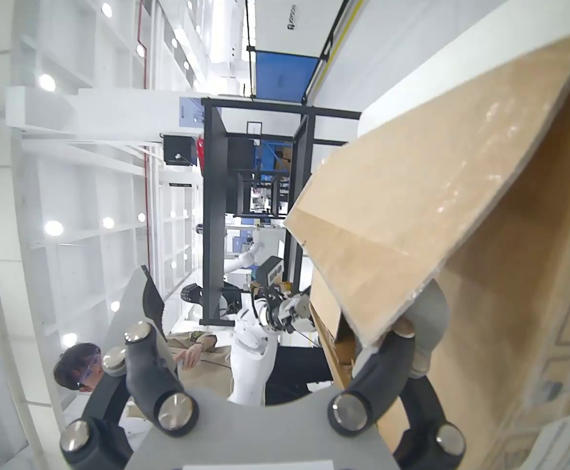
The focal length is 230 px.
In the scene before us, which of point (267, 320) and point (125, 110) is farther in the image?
point (125, 110)

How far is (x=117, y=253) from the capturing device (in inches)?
177.81

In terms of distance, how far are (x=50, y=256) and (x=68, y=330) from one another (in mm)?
1284

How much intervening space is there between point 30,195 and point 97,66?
241.5 cm

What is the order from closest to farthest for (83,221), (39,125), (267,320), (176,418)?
(176,418) → (267,320) → (39,125) → (83,221)

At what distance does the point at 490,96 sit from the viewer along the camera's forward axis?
3.67 inches

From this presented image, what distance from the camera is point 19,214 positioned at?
112.25 inches

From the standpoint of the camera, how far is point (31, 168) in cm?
309.7

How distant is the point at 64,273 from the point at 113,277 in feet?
3.136

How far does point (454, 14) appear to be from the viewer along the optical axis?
3.533 ft

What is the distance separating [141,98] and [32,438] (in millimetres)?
5521

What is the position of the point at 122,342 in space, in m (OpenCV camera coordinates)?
(-0.056, 0.038, 0.075)

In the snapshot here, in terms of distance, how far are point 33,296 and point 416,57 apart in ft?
16.657

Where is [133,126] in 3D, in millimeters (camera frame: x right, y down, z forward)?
(-2446, -1720, 3563)

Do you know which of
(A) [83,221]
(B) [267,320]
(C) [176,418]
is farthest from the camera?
(A) [83,221]

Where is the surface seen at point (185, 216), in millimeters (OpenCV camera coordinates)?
(-2503, -396, 5626)

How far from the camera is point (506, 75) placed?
89mm

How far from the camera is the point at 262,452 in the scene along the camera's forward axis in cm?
4.8

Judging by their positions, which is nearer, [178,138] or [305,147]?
[305,147]

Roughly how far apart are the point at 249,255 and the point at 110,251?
4.166 m

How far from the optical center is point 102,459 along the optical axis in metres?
0.051

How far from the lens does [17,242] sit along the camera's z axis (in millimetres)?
2828

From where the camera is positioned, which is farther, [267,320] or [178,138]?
[178,138]
